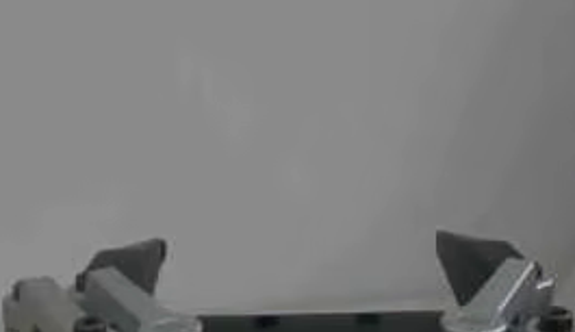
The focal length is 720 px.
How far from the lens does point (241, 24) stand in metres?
0.577

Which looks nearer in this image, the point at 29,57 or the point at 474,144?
the point at 29,57

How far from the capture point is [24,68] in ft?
1.786

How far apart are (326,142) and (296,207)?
0.060 meters

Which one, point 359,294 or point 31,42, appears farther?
point 359,294

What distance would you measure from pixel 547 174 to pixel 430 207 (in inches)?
4.65

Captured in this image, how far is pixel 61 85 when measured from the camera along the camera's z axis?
553 millimetres

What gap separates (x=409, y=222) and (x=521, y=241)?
0.113m

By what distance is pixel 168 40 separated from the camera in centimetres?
56.5

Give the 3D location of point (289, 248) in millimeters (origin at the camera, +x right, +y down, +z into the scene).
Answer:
(2, 68, 616)

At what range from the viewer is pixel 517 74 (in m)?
0.641

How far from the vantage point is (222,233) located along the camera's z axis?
601mm

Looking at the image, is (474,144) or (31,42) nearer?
(31,42)

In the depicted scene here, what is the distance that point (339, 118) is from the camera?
1.997 ft

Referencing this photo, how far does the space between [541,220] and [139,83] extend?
38.2cm

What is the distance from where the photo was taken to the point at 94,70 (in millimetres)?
557

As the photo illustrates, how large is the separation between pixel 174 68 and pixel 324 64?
12.4 centimetres

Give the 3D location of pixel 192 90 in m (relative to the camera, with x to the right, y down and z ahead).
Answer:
(-0.077, -0.062, 0.576)

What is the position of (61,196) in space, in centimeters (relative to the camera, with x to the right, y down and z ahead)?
(-17.6, 2.3, 56.7)

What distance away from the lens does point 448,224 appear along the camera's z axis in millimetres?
647

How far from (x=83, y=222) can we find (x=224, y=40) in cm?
18.2
